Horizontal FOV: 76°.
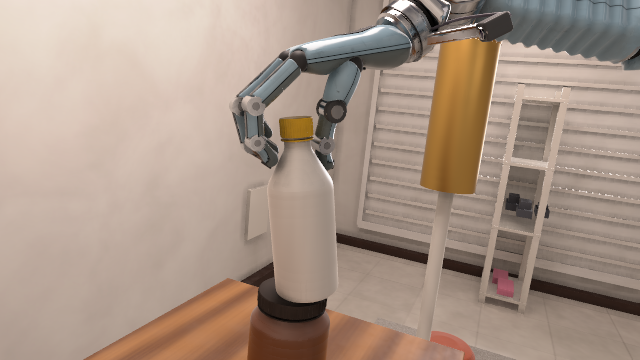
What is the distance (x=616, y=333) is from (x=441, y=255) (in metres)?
1.60

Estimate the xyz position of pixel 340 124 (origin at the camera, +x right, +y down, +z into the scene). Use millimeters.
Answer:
(162, -437, 3260)

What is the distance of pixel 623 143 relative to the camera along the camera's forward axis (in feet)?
8.20

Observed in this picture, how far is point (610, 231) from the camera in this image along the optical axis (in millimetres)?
2584

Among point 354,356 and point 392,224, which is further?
point 392,224

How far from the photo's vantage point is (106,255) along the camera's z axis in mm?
1455

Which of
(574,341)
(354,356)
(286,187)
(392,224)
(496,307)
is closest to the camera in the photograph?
(286,187)

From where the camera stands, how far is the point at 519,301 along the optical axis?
2.43m

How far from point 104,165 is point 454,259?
245.6 cm

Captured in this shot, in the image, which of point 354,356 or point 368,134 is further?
point 368,134

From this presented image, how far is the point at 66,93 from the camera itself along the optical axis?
1228 mm

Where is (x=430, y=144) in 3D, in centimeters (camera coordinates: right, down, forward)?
(36.6, -11.8, 137.2)

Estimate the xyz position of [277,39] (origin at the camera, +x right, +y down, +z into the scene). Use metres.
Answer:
(-0.230, -0.760, 2.240)

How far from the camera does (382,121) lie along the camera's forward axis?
3.08 meters

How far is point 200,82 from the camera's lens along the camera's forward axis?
1.75m

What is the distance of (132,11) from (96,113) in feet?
1.20

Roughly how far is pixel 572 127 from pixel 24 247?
284.0 cm

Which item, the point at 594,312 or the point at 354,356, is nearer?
the point at 354,356

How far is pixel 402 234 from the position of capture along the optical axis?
3.11 m

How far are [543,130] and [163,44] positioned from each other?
91.32 inches

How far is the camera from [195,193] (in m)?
1.83

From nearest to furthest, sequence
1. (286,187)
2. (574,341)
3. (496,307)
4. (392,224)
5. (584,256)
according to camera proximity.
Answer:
(286,187) → (574,341) → (496,307) → (584,256) → (392,224)

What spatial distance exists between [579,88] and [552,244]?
39.64 inches
